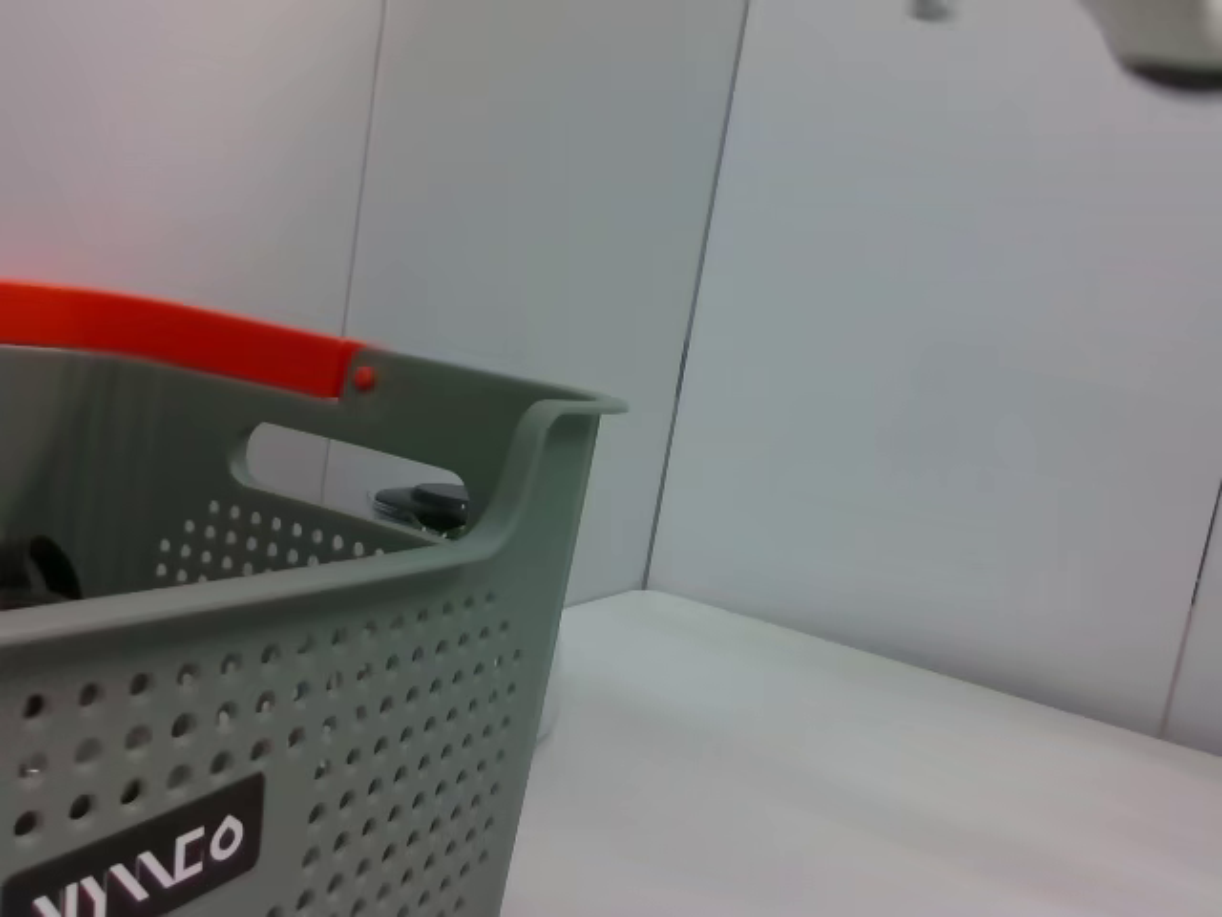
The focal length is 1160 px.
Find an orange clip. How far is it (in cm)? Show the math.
Pixel: (174, 327)
Opposite edges: (173, 363), (182, 304)
Size in pixels = √((182 − 173)² + (363 − 304)²) = 60 px
True size ≈ 2.3 cm
Distance from the camera = focal length × true size ÷ size in pixels = 1160 × 2.3 ÷ 60 = 44.5 cm
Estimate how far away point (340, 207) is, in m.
0.582
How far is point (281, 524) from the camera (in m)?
0.447
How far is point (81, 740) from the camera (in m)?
0.203
